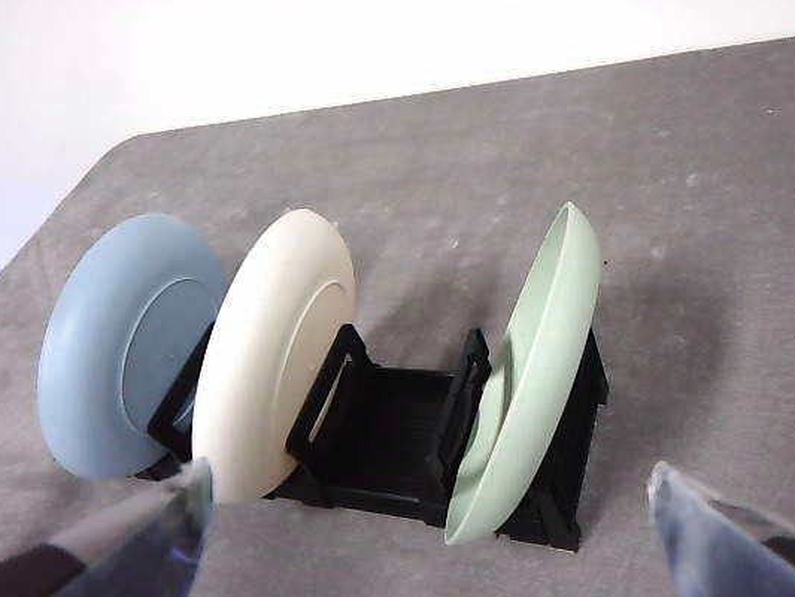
Answer: to be horizontally centred in the photo, the blue plate at pixel [126, 348] moves right.
Since the rack at pixel [396, 432] won't move, the blue plate at pixel [126, 348] must go to the right in the image to meet it.
